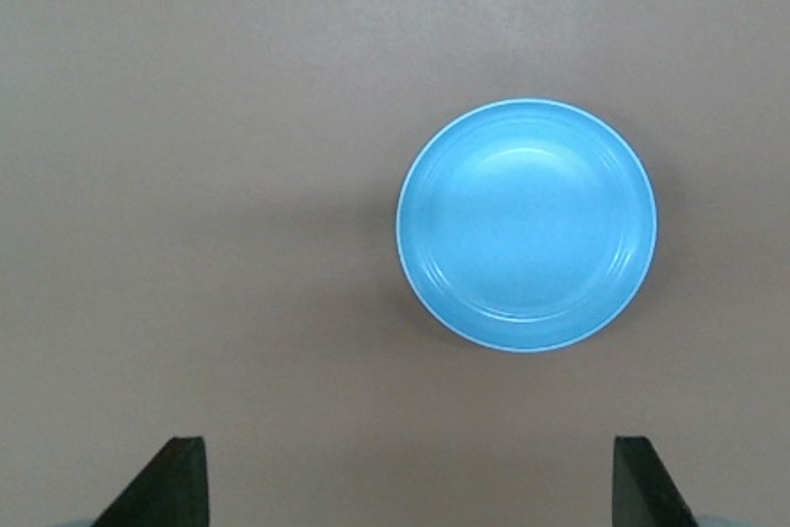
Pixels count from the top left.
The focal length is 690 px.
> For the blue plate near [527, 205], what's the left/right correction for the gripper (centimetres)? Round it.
It's 7 centimetres right.
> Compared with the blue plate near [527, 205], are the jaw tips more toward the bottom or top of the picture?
The jaw tips are nearer the bottom of the picture than the blue plate near [527, 205].
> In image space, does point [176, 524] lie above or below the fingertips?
Point [176, 524] appears below the fingertips in the camera image.
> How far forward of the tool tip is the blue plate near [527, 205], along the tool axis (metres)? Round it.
The blue plate near [527, 205] is 0.38 metres ahead.
